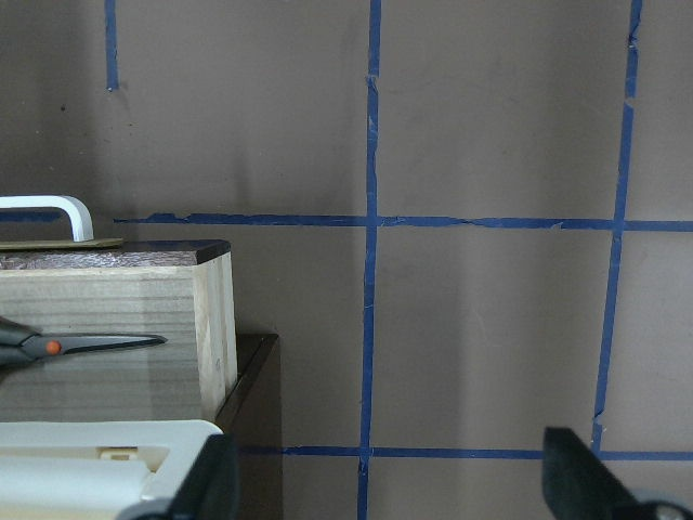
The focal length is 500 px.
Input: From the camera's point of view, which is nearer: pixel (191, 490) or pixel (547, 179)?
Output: pixel (191, 490)
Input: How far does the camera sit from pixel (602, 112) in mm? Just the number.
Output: 466
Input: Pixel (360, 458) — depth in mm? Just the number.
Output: 520
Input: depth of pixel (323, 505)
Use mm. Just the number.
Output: 528
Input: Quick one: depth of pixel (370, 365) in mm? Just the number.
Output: 505
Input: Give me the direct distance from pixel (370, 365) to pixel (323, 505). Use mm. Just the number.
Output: 161
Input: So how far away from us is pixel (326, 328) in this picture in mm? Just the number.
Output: 500
